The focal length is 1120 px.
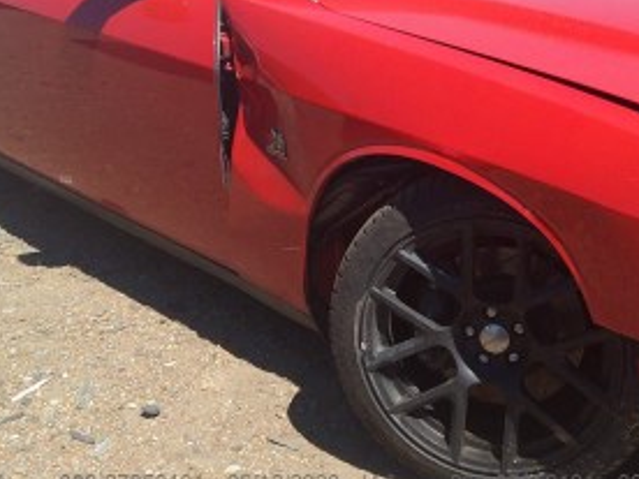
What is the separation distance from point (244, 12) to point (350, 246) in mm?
659

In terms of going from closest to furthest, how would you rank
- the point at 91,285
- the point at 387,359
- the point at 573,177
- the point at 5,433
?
the point at 573,177 < the point at 387,359 < the point at 5,433 < the point at 91,285

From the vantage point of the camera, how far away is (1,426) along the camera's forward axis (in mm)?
3057

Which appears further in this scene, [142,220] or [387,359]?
[142,220]

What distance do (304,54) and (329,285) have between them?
595 mm

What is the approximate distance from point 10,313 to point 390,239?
65.7 inches

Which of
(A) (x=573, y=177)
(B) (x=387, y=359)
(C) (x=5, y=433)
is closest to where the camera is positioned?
(A) (x=573, y=177)

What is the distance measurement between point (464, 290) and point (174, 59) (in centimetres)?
105

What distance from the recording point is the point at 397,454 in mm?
2627

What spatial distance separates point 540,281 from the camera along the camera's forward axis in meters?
2.34

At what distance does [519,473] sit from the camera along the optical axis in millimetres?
2478

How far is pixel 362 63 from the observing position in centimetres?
251

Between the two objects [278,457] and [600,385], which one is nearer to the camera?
[600,385]

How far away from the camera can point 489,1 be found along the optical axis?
265cm

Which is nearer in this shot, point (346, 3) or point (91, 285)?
point (346, 3)

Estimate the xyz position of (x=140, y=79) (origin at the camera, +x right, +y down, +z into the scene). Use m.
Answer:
(-0.48, -0.44, 3.09)

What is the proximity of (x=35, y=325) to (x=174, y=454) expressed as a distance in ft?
3.04

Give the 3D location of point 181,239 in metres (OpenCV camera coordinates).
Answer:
(-0.38, 0.00, 3.21)

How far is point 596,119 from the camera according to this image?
6.86ft

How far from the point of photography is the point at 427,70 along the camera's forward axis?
94.0 inches

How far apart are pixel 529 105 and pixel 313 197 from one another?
2.19ft

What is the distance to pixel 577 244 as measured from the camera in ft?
6.93

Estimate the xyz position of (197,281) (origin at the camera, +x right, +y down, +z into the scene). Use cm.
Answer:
(-40, 14, 380)
